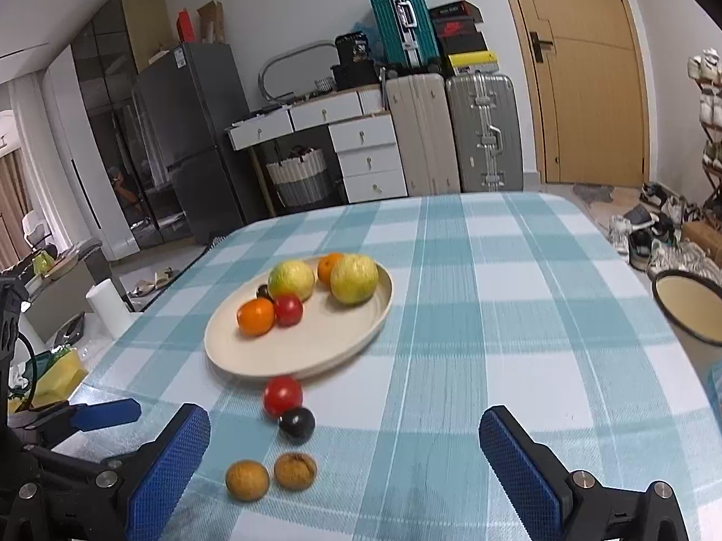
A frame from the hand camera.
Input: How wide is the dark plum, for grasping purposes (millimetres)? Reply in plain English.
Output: Measured across, the dark plum comes to 23 millimeters.
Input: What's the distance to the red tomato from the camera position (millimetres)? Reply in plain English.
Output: In this image, the depth of the red tomato is roughly 226 millimeters.
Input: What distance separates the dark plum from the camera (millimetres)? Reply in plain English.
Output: Looking through the camera, the dark plum is about 207 millimeters away.
